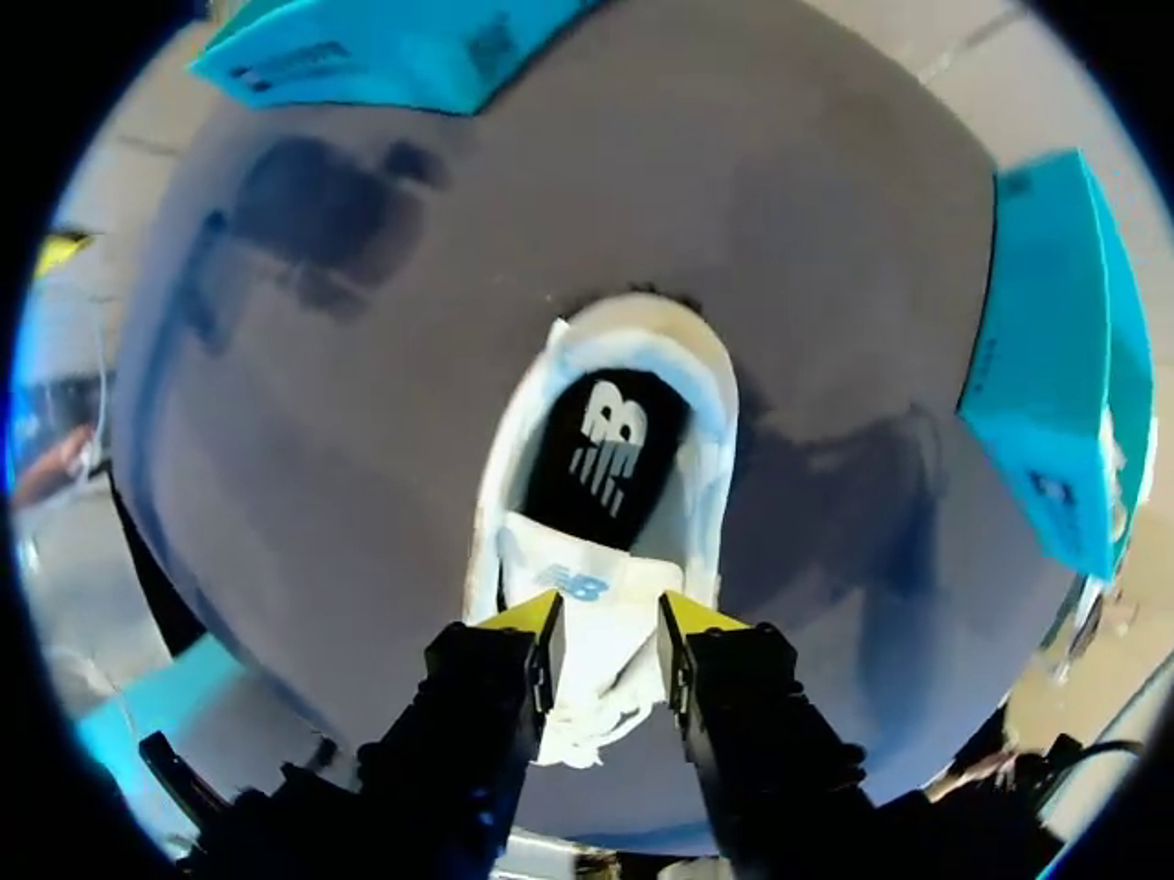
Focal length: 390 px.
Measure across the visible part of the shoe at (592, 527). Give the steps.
Actual size ≈ 8.7 cm
Opposite edges: (476, 514), (718, 543)
Apparent size = √((718 - 476)² + (543 - 514)²) = 244 px
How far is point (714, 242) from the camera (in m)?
0.193
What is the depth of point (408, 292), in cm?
19.6
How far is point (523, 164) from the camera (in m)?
0.181
